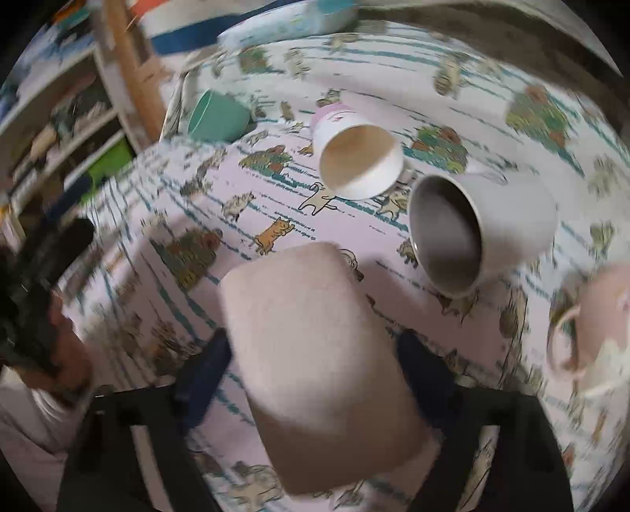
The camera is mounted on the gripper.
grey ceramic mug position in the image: (484, 232)
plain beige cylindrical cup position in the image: (315, 355)
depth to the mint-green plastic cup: 31 cm
